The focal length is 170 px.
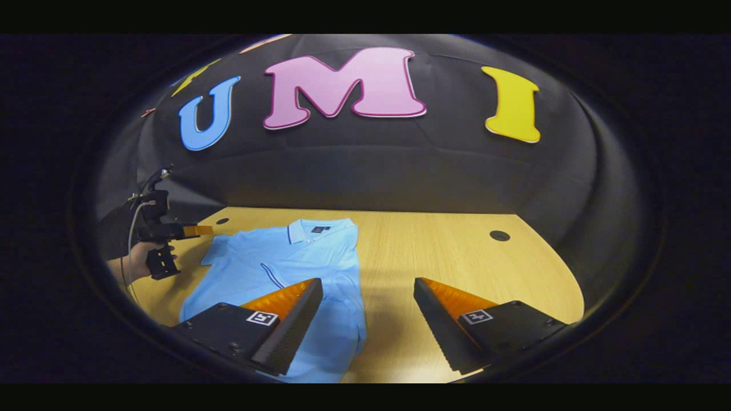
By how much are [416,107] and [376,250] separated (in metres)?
0.370

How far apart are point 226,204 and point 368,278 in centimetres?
78.0

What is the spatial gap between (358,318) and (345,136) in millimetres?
410

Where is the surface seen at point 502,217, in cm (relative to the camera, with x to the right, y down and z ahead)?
(48.5, -0.8, 45.8)

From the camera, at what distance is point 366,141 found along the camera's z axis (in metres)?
0.362

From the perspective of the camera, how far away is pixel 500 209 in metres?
0.435

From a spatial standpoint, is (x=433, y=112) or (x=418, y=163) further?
(x=418, y=163)

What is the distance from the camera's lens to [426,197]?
1.525ft

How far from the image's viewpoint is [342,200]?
52.1 centimetres

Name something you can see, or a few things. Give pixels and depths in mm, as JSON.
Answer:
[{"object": "light blue polo shirt", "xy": [320, 268], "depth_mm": 318}, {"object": "black cloth wall", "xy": [372, 170], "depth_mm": 427}, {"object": "wooden table", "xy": [457, 257], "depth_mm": 324}]

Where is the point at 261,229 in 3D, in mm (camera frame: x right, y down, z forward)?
(-303, 35, 435)

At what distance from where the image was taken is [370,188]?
472mm

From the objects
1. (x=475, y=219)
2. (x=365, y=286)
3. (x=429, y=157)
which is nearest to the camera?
(x=365, y=286)

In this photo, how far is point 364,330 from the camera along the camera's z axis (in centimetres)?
18.9

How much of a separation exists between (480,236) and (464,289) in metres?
0.209

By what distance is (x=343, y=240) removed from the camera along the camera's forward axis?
40.0 cm

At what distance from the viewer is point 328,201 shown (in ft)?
1.746

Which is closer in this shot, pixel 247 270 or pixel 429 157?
pixel 247 270
